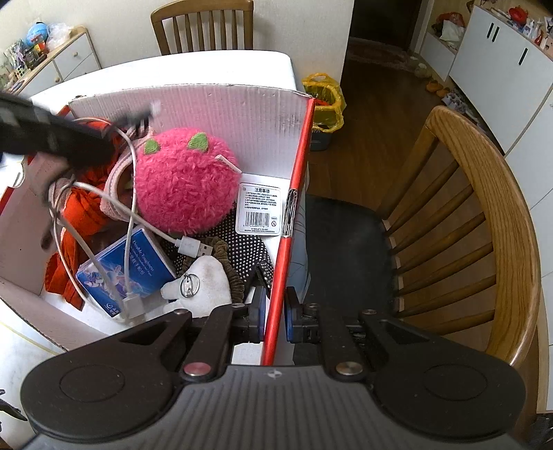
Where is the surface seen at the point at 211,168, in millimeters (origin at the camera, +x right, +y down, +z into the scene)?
(-93, -103, 316)

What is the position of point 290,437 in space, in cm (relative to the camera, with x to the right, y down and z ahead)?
(0.2, 3.7, 4.0)

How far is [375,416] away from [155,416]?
0.154 ft

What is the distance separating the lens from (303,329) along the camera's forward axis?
9.7 centimetres

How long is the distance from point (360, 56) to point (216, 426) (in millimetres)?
2732

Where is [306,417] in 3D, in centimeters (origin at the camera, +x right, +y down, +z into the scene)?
(0.5, 3.6, 4.5)

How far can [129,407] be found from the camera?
4.1 cm

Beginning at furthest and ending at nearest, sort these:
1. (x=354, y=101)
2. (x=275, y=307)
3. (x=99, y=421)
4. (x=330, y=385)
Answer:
(x=354, y=101) > (x=275, y=307) > (x=330, y=385) > (x=99, y=421)

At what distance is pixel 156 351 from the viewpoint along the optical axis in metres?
0.064

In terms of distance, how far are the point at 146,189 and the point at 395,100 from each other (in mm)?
2013

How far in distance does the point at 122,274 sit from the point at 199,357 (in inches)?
11.33

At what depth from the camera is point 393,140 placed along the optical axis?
1.397m

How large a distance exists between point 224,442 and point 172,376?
25 mm

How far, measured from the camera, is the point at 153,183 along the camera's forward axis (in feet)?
0.954

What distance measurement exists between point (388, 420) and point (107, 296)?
0.360 m

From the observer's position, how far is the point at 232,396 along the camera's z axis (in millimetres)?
51

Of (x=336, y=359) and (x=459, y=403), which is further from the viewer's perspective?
(x=336, y=359)

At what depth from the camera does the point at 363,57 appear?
6.179 ft

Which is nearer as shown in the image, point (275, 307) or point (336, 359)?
point (336, 359)

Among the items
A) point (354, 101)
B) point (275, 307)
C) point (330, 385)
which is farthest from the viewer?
point (354, 101)

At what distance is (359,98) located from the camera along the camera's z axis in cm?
160.5

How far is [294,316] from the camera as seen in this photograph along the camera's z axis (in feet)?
0.341

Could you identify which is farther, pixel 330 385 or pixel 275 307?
pixel 275 307
